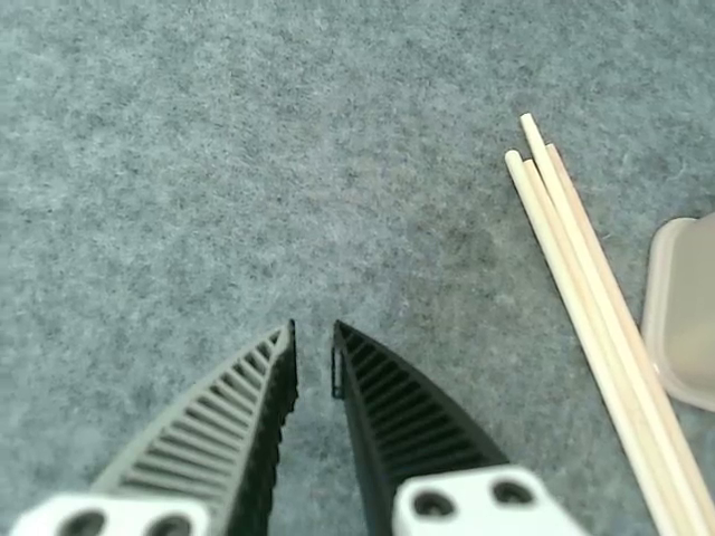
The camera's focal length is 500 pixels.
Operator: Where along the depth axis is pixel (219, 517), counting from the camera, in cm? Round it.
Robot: Roughly 7cm.
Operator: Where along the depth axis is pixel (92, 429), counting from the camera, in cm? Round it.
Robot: Roughly 14cm.
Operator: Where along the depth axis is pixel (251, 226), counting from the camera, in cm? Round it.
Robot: Roughly 16cm.
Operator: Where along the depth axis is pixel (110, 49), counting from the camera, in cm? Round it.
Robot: Roughly 17cm.
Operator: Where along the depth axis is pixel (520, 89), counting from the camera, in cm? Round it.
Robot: Roughly 19cm.
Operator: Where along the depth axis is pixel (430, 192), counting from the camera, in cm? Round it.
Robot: Roughly 17cm.
